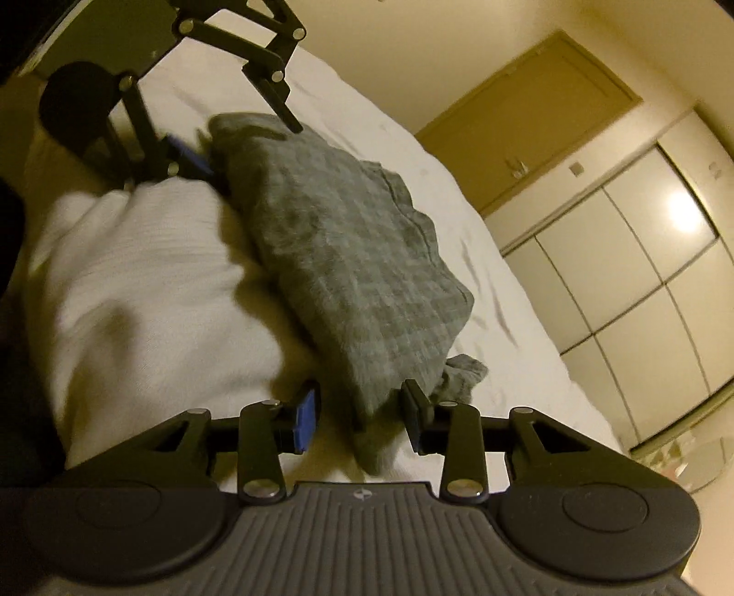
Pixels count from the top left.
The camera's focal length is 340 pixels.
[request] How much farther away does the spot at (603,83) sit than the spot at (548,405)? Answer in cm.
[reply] 113.0
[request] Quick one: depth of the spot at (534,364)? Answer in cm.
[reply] 58.7
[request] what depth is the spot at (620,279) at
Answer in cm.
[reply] 176.5
